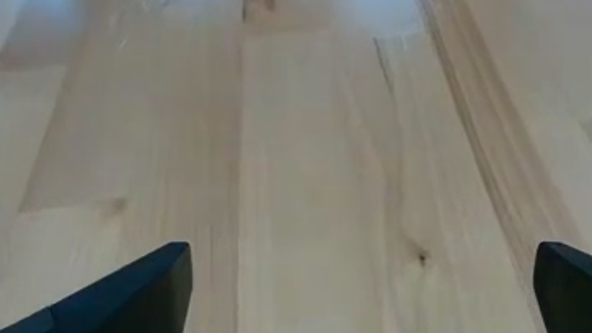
relative depth point (121, 111) wrt point (501, 177) (inches): 2.1
farther target (point (137, 56), point (534, 152)): point (137, 56)
camera-to-point (403, 18) distance (inches): 10.5
